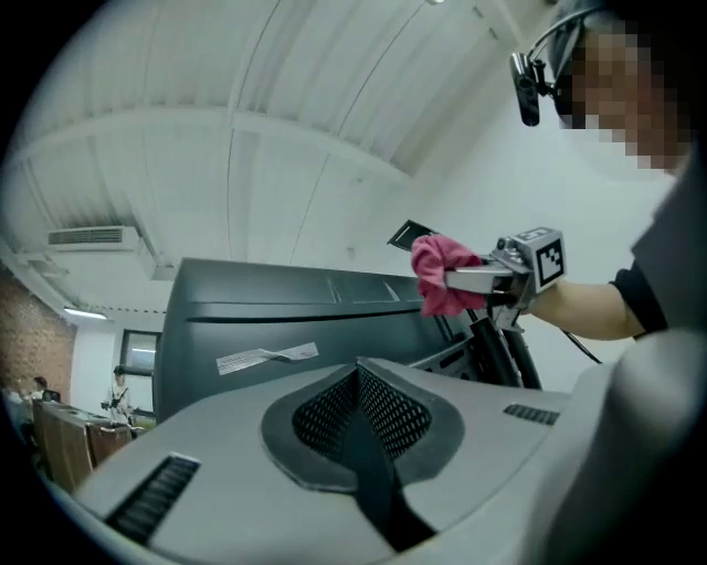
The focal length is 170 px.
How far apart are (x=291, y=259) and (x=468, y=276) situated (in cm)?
205.5

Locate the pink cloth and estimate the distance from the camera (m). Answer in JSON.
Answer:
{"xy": [439, 279], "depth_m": 0.186}

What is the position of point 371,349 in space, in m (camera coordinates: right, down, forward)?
(0.028, 0.109, 0.255)

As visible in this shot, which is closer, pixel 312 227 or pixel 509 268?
pixel 509 268

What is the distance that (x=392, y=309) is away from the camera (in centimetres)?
33.5

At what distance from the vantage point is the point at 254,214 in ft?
4.39

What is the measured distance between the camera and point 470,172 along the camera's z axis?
890 mm

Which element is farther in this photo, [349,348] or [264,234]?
[264,234]

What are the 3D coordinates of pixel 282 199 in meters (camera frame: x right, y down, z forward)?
(-0.626, -0.719, 1.307)

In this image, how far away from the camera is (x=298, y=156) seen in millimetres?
1044

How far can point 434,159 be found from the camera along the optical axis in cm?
109.2

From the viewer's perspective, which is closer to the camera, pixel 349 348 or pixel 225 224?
pixel 349 348

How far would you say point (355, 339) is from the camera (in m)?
0.26

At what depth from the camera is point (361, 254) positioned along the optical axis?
190.3cm

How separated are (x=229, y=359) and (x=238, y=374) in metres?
0.02

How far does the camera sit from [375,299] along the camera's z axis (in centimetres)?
33.5

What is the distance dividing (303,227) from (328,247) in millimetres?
446

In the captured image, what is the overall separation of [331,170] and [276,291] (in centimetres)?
134.6
